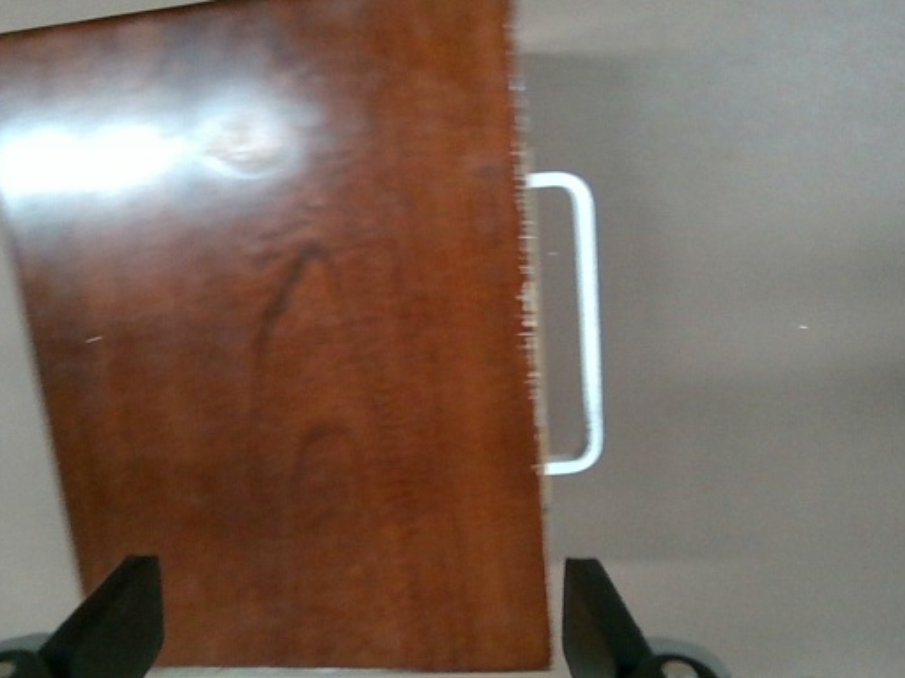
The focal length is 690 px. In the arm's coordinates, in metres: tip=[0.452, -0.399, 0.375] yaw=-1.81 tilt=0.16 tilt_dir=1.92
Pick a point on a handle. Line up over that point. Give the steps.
Handle: pixel (589, 329)
Going straight down, the gripper lands at: (429, 402)
Offset right in the picture ≈ 0.103 m
Offset up in the picture ≈ 0.000 m
Picture right, in the arm's axes = (cos(yaw), sin(yaw)) = (cos(-1.81), sin(-1.81)) = (-0.237, -0.972)
Picture up, in the arm's axes = (-sin(yaw), cos(yaw)) = (0.972, -0.237)
Move = offset right × picture right + offset up × picture up = 0.103 × (-0.237, -0.972) + 0.000 × (0.972, -0.237) = (-0.024, -0.100) m
Goal = tip + move = (0.452, -0.399) + (-0.024, -0.100) = (0.428, -0.499) m
Distance to move = √((-0.024)² + (-0.100)²) = 0.103 m
Lined up already (within 0.02 m)? 0.103 ≥ 0.02, so no
